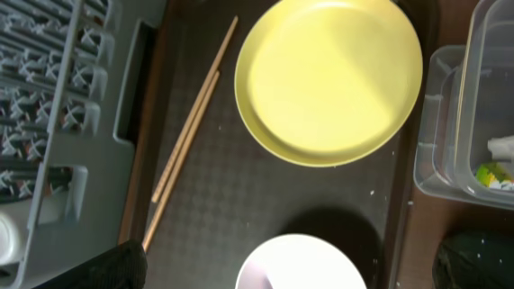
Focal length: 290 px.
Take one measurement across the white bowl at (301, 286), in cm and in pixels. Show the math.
Real size ≈ 11.3 cm
Edges: (237, 279), (362, 279)
Size in pixels = 362 − 237 = 125 px
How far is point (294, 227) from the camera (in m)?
0.303
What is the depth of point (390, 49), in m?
0.287
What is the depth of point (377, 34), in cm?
29.2
